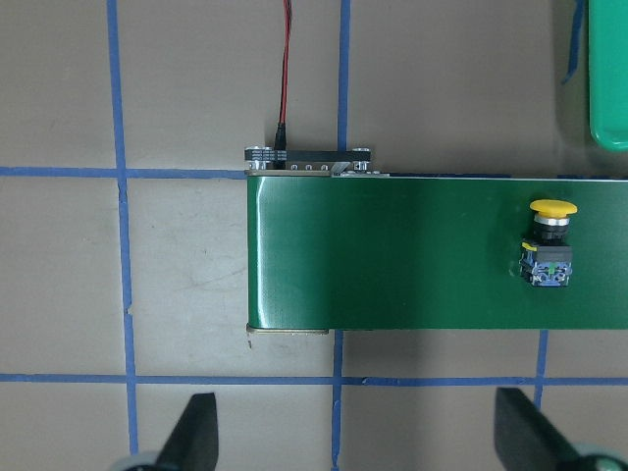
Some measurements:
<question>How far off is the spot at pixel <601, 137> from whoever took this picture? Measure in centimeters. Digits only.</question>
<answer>47.1</answer>
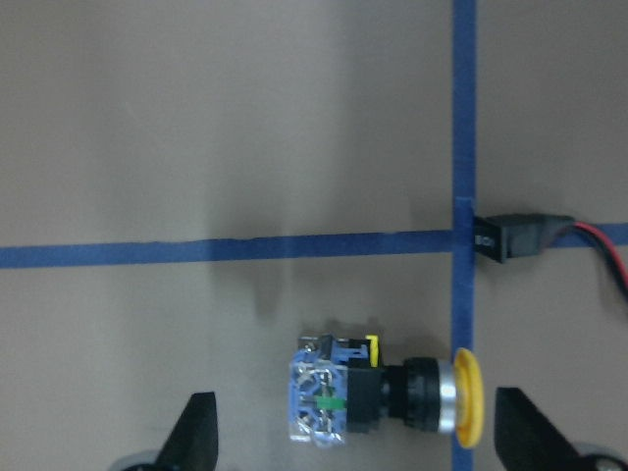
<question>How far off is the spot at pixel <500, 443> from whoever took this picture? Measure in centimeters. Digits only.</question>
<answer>14.1</answer>
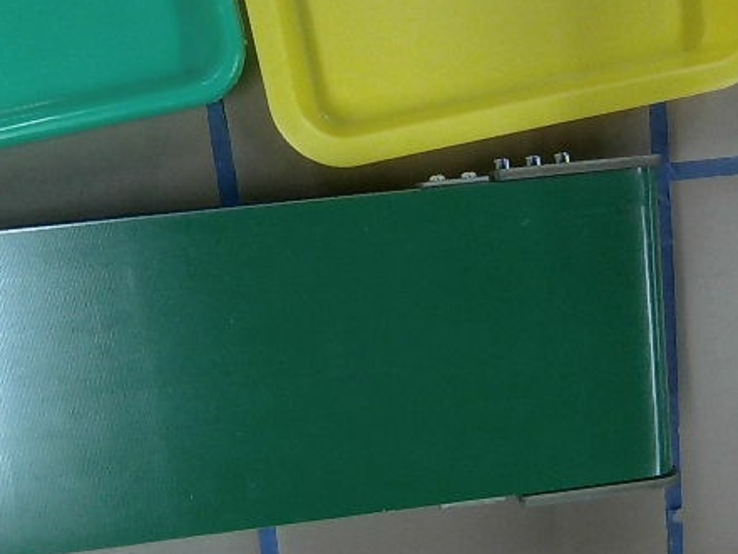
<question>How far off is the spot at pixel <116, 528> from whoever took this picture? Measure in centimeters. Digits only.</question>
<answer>35.8</answer>
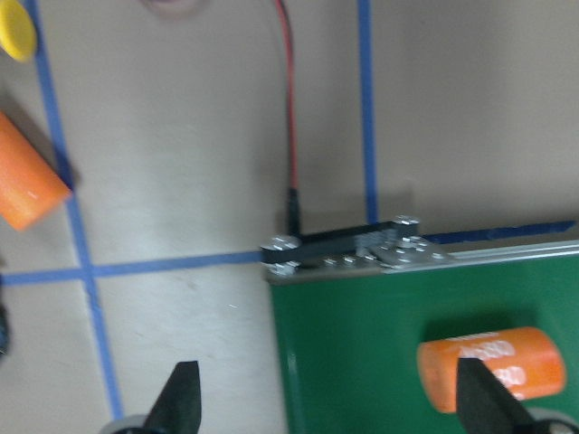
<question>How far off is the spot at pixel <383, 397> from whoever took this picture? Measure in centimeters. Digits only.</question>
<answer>30.8</answer>
